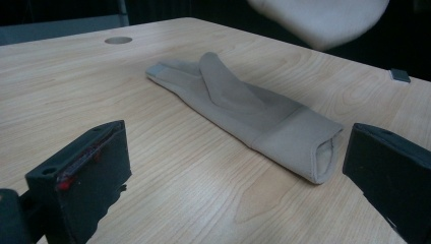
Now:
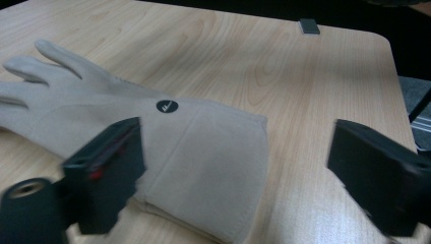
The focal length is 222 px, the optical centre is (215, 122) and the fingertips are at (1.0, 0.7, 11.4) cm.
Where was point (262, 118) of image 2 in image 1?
[340, 127]
